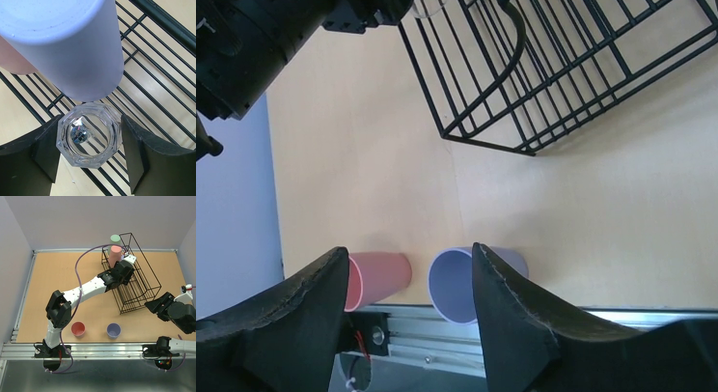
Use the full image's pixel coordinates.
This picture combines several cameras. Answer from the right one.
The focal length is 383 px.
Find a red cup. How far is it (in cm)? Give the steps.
Location: (379, 274)
Edge pixels: (378, 252), (378, 300)
Size in the image = 300 - 252 = 48 px
True size: about 6.6 cm
Depth = focal length * true size / size in the image = 383 * 6.6 / 48 = 52.7 cm
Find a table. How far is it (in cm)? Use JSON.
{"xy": [363, 146], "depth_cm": 63.9}
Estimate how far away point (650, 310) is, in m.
0.36
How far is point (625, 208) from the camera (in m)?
0.37
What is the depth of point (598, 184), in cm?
39.0
